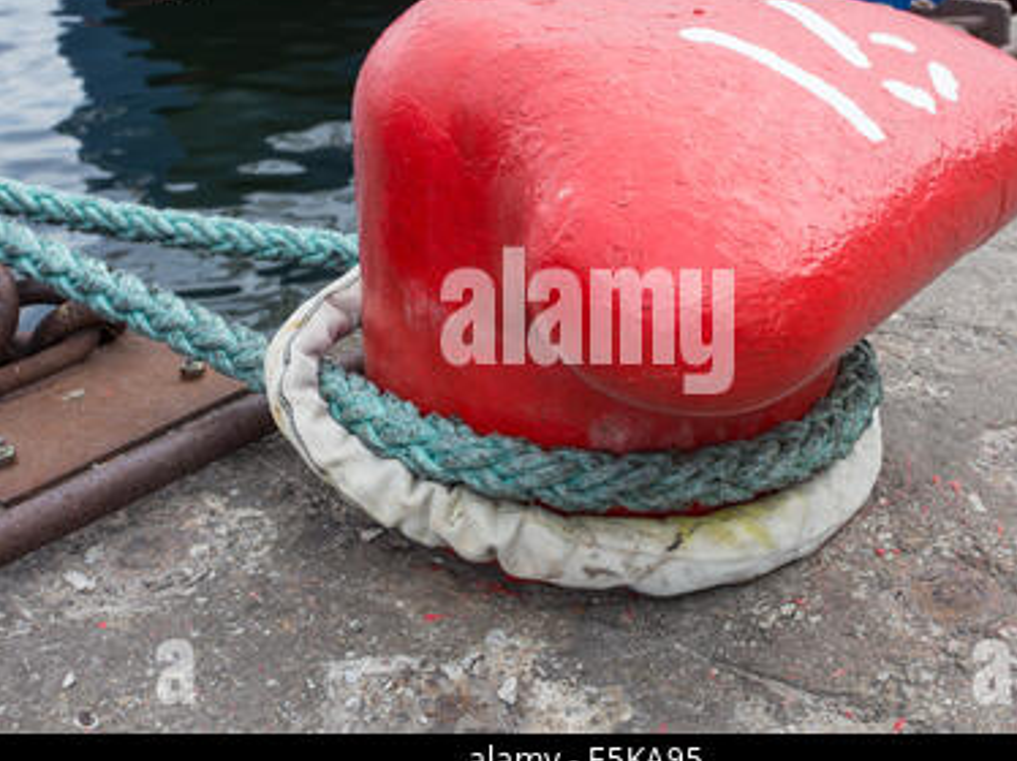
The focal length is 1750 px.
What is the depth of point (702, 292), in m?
1.098
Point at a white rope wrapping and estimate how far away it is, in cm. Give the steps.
Position in the image: (537, 525)
Endpoints: (276, 417), (808, 553)
Apparent span = √((808 - 276)² + (553 - 417)²) = 549 px
Actual span ≈ 43.0 cm
Depth = focal length × actual span / apparent span = 1750 × 43.0 / 549 = 137.1 cm
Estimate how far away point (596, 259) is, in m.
1.113
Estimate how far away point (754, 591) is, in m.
1.385
